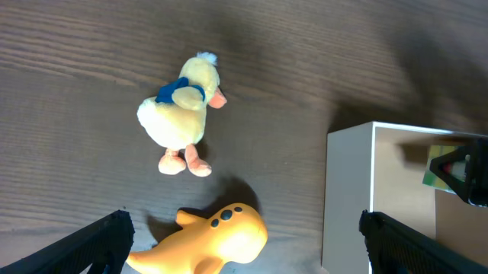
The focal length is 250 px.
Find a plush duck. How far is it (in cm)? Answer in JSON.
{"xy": [171, 113], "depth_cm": 26.6}
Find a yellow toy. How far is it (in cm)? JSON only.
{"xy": [219, 240], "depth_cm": 26.1}
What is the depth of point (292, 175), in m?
0.346
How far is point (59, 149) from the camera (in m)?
0.299
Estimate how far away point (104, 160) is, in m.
0.306
